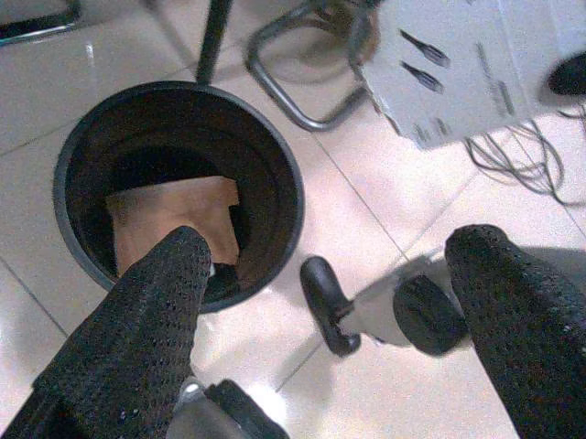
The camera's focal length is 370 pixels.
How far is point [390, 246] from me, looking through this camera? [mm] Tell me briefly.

Seen from the camera, point [390, 246] lies at a depth of 803 millimetres.

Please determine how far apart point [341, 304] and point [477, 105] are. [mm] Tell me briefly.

From point [341, 304] to point [477, 105] it is 497 millimetres.

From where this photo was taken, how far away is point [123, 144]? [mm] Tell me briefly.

From the viewpoint of this photo, point [123, 144] is 473 millimetres away.

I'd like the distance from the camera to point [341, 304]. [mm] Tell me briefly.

From the viewpoint of this photo, point [341, 304] is 671 millimetres away.

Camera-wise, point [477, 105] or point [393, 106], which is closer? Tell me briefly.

Checking point [477, 105] against point [393, 106], the one with less depth is point [477, 105].

